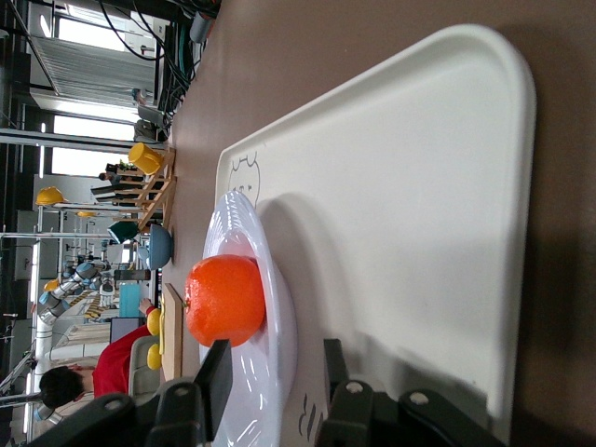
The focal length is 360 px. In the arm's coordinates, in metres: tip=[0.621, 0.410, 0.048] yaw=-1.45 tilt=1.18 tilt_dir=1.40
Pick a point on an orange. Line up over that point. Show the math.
Orange: at (224, 297)
Spot straight below the gripper: (354, 348)
Error right in the picture ≈ -0.095 m
Error up in the picture ≈ 0.023 m
Picture right, in the arm's axes = (cos(yaw), sin(yaw)) = (cos(-1.45), sin(-1.45)) = (0.121, -0.993)
Picture up, in the arm's axes = (-sin(yaw), cos(yaw)) = (0.993, 0.121)
Move = error right × picture right + error up × picture up = -0.095 × (0.121, -0.993) + 0.023 × (0.993, 0.121) = (0.011, 0.097) m
Goal = tip + move = (0.621, 0.410) + (0.011, 0.097) = (0.632, 0.507) m
Length of the move = √(0.011² + 0.097²) = 0.098 m
Lined up before moving (within 0.02 m)? 0.098 ≥ 0.02, so no
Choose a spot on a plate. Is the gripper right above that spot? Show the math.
Plate: at (259, 354)
Spot straight below the gripper: (354, 348)
Error right in the picture ≈ -0.113 m
Error up in the picture ≈ -0.021 m
Picture right, in the arm's axes = (cos(yaw), sin(yaw)) = (cos(-1.45), sin(-1.45)) = (0.121, -0.993)
Picture up, in the arm's axes = (-sin(yaw), cos(yaw)) = (0.993, 0.121)
Move = error right × picture right + error up × picture up = -0.113 × (0.121, -0.993) + (-0.021) × (0.993, 0.121) = (-0.035, 0.110) m
Goal = tip + move = (0.621, 0.410) + (-0.035, 0.110) = (0.586, 0.520) m
Length of the move = √((-0.035)² + 0.110²) = 0.115 m
Lined up (within 0.02 m)? 0.115 ≥ 0.02, so no
